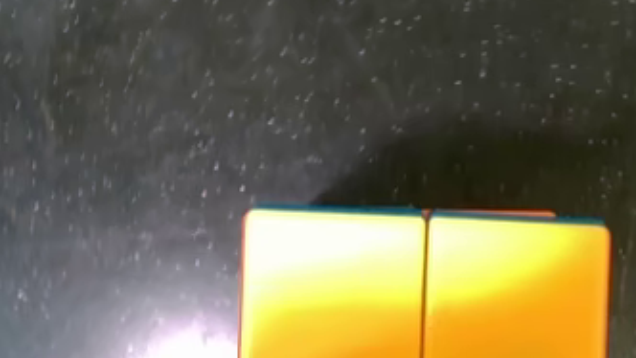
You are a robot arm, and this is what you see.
Which sits closer to the camera, the surface at (341, 20) or the surface at (317, 272), in this frame? Reply in plain English.
The surface at (317, 272) is nearer.
If I'm looking through this camera, how far away is the surface at (460, 100)? Reply in plain English.
Looks like 132 millimetres.
Guess how far the surface at (8, 349) is from the lens. Reply in plain English.
The depth is 144 millimetres.
